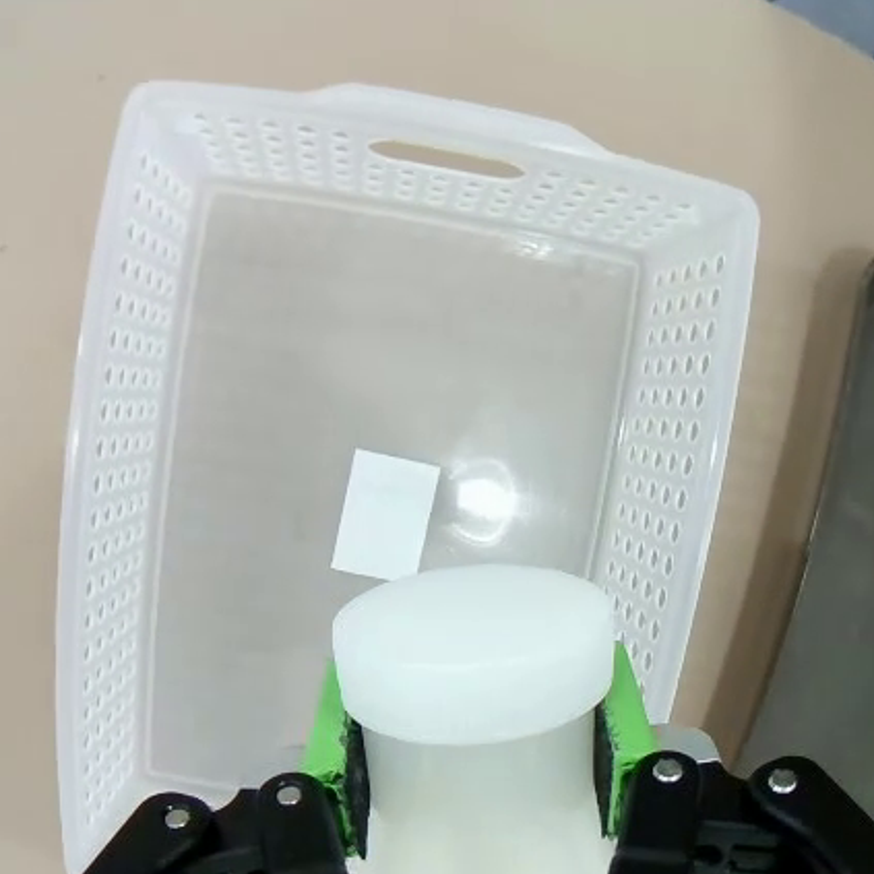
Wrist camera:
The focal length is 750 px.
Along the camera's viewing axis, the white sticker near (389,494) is 12 inches out.
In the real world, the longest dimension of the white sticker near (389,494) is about 2 inches.
